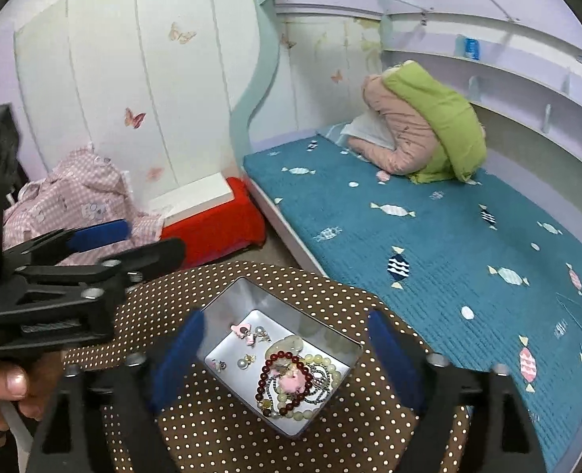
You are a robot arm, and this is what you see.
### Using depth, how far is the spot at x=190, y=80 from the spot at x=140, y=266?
133.0 cm

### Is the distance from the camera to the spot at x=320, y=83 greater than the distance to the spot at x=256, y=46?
yes

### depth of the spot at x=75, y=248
13.2 cm

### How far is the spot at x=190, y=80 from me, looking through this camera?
102.7 cm

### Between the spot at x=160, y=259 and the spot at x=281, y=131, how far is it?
146.3 cm

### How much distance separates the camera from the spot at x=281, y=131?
142.1 cm

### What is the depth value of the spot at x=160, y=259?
11.3 cm

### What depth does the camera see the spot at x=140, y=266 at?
10.0 cm

